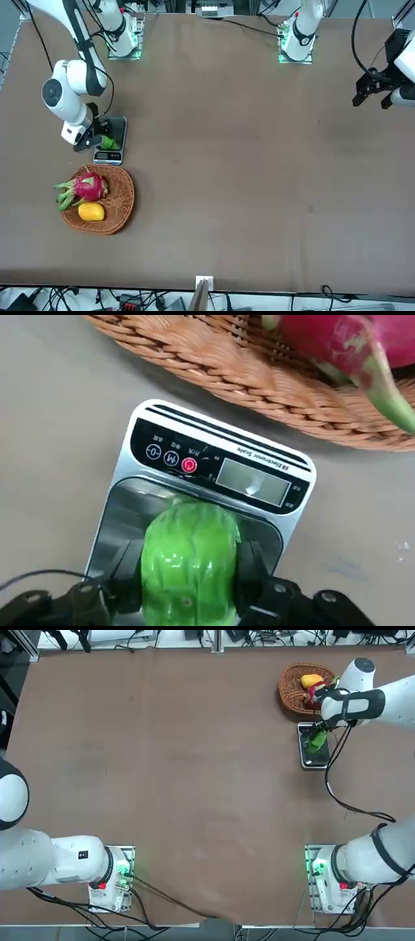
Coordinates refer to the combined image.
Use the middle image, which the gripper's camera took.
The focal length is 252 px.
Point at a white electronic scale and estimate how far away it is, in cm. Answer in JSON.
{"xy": [201, 483], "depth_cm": 19.2}
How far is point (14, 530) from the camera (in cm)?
22.4
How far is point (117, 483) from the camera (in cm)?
18.8
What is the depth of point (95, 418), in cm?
20.5
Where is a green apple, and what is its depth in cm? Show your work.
Location: (189, 558)
Edge pixels: (141, 561), (236, 561)
Size in pixels = 236 - 141 = 95 px
Physical size ≈ 4.4 cm
Depth = focal length * physical size / size in pixels = 252 * 4.4 / 95 = 11.7 cm
